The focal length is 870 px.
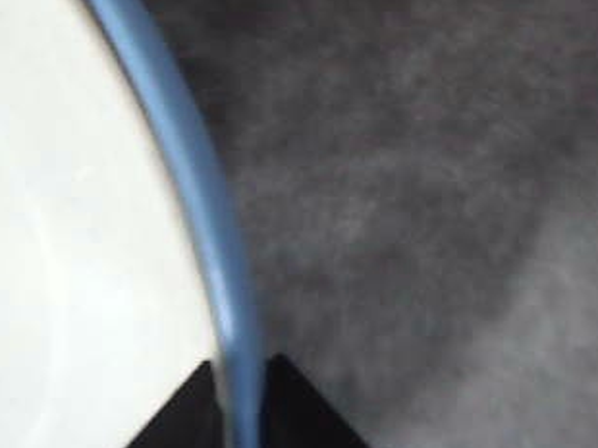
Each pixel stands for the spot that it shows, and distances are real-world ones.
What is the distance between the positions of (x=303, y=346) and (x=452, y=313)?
3.2 centimetres

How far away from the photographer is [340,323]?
0.575ft

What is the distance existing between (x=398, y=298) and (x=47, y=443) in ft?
0.231

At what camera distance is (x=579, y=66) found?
14.5 centimetres

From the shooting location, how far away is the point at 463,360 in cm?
16.8

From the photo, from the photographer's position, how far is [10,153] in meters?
0.137

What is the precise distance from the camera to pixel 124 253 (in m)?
0.136

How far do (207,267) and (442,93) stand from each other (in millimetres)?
66

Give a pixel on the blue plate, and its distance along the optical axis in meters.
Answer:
(199, 172), 0.105 meters

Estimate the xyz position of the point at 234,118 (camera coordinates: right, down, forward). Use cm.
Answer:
(-1.3, -2.1, 17.0)

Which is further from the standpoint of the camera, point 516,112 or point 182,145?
point 516,112

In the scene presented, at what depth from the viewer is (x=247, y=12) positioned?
0.162m

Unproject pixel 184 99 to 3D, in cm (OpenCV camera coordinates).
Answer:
(-1.4, -1.5, 10.5)

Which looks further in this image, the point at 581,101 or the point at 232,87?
the point at 232,87

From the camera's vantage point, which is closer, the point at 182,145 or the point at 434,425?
the point at 182,145

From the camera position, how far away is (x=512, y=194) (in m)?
0.155

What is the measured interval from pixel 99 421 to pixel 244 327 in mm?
55

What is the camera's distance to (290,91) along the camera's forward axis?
0.537 ft
